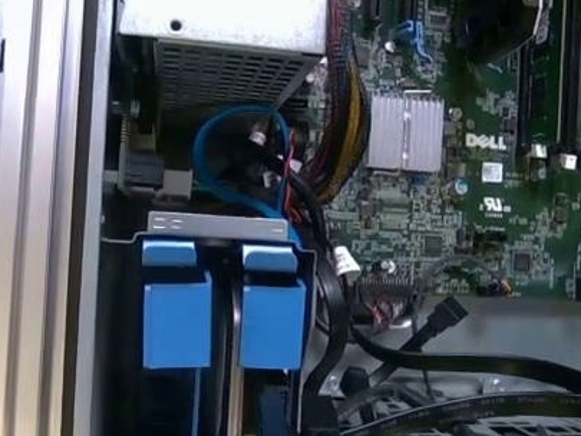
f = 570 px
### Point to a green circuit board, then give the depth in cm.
475,149, 34.5 cm

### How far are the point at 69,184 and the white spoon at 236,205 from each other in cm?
can't see any white spoon

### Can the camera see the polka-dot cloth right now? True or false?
false

